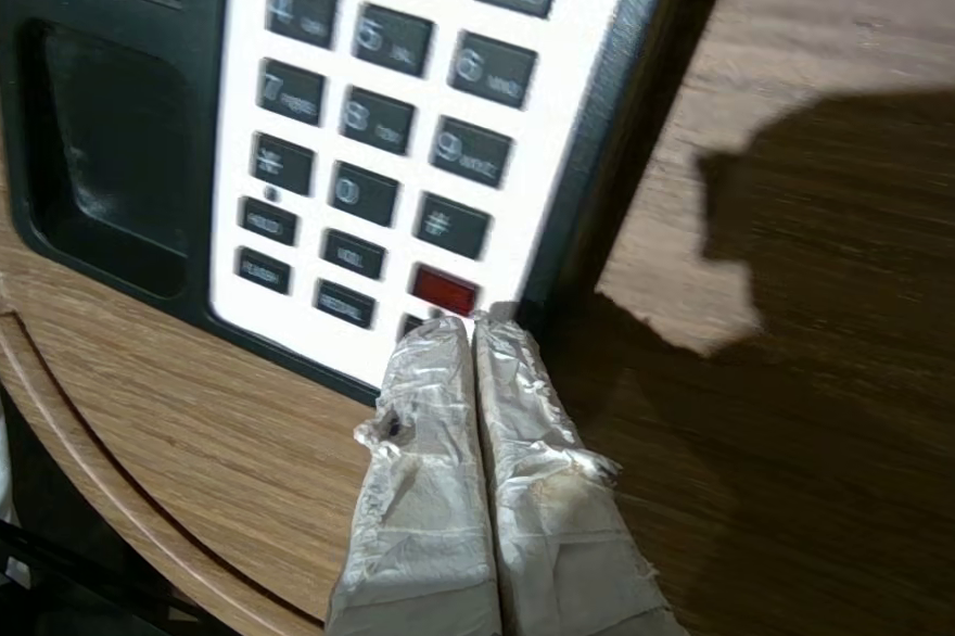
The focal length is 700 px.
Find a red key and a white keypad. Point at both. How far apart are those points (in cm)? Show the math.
Red key: pixel (446, 290), depth ≈ 14.1 cm
White keypad: pixel (360, 153), depth ≈ 13.7 cm
Difference across the image ≈ 3.1 cm
Depth difference = 14.1 - 13.7 = 0.4 cm
Straight-line distance = √(difference across the image² + depth difference²) = √(3.1² + 0.4²) = 3.1 cm
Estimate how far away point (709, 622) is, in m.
0.176
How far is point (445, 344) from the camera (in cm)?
11.4
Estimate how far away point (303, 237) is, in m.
0.150
